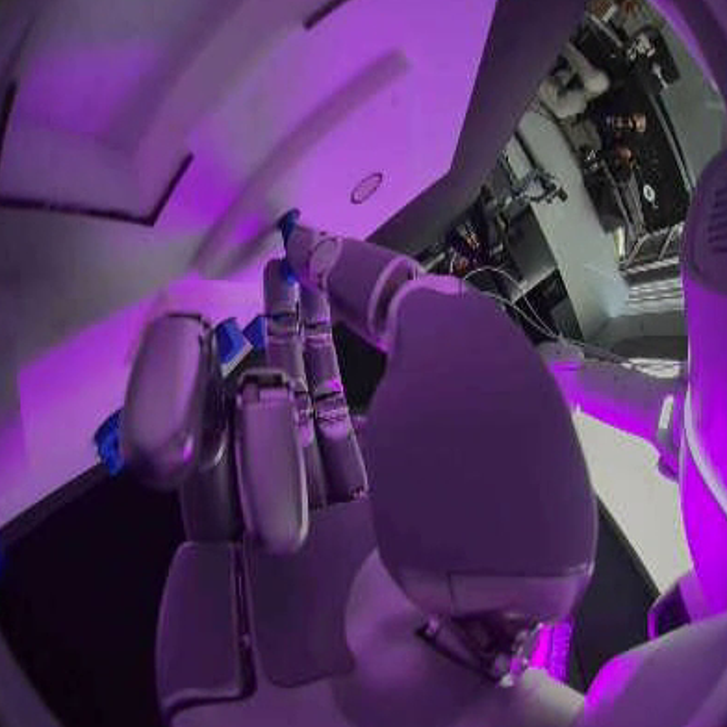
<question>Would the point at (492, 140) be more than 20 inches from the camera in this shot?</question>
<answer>No</answer>
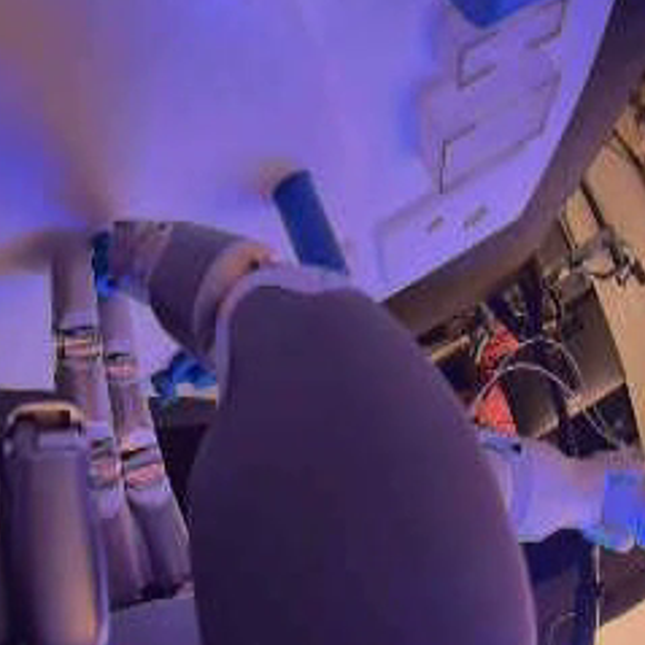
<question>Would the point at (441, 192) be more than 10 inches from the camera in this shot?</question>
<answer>No</answer>
